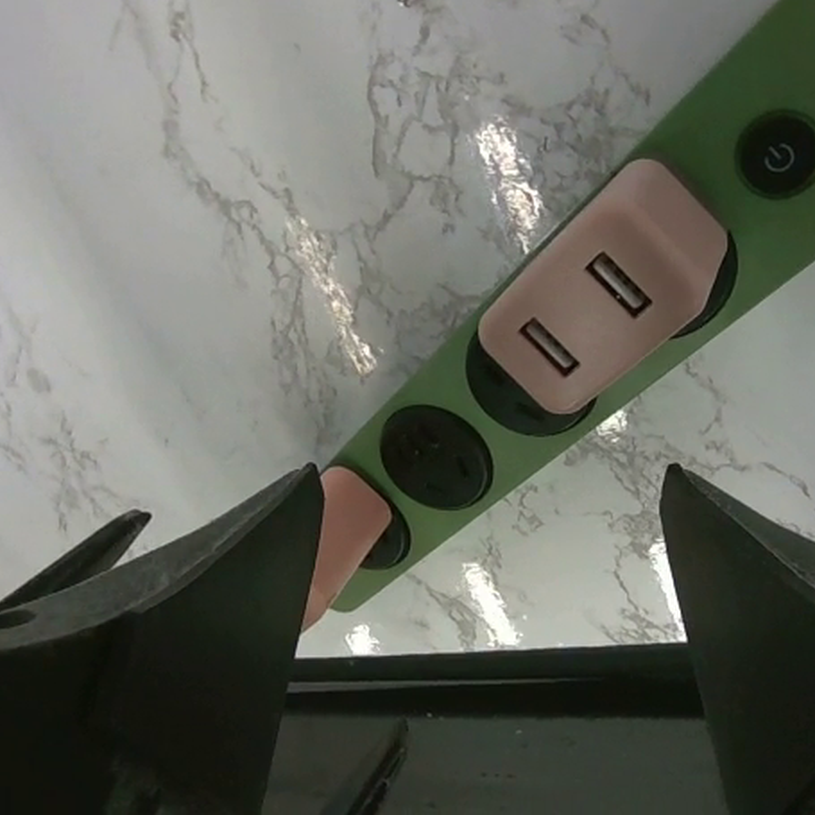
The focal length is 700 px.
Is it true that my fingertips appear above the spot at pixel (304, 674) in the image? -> Yes.
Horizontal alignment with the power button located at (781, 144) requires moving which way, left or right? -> Right.
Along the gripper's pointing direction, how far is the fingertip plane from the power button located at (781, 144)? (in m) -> Around 0.045 m.
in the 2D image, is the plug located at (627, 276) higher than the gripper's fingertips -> Yes.
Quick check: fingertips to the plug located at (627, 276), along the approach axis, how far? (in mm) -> Around 9 mm.
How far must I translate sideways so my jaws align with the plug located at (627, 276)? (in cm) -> 2.4 cm to the right.
